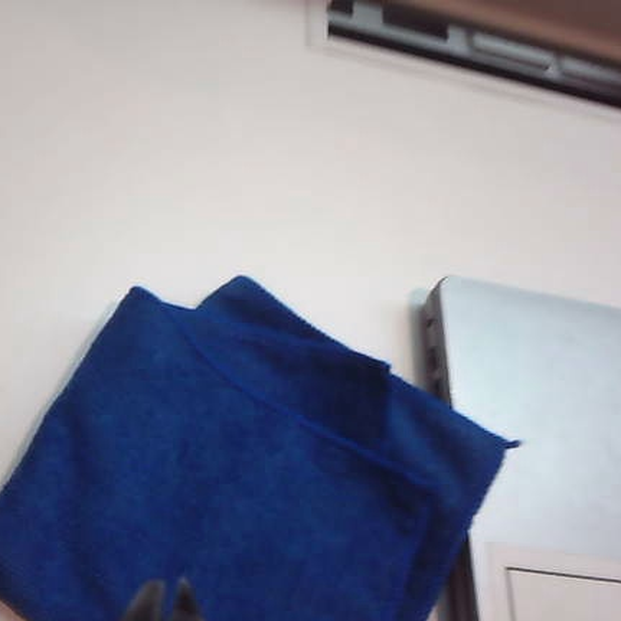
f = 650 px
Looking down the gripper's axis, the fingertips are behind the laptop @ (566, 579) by 0.121 meters.
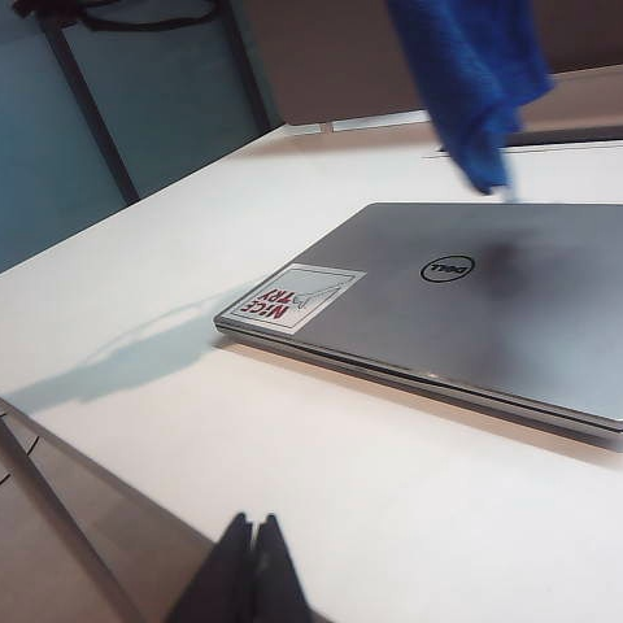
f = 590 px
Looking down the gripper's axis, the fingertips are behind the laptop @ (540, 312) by 0.248 meters.
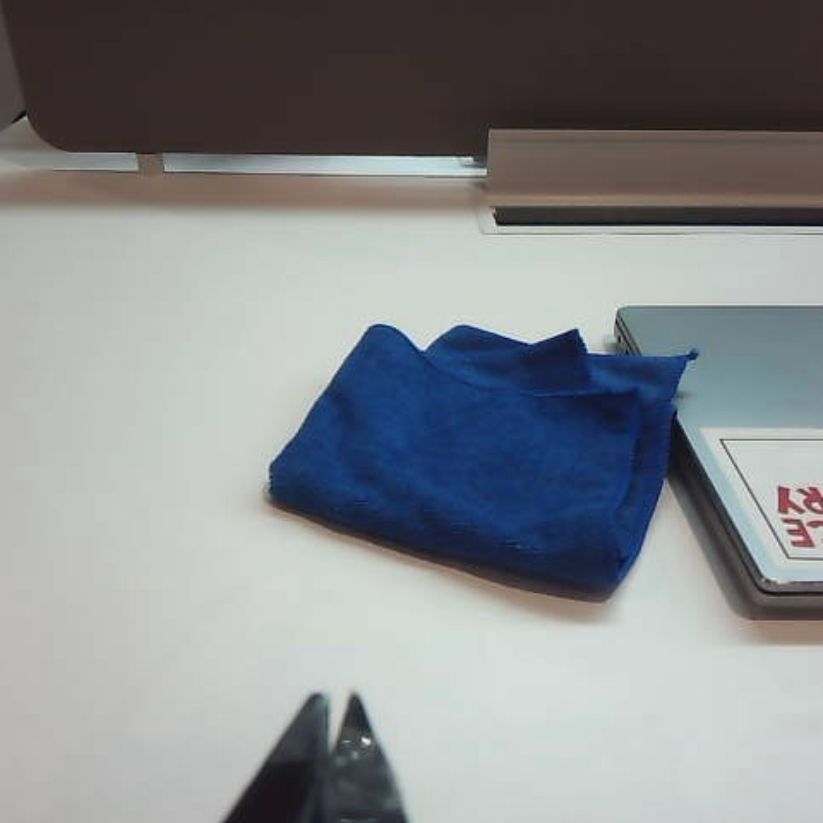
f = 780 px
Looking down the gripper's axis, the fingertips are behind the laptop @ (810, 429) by 0.249 meters.
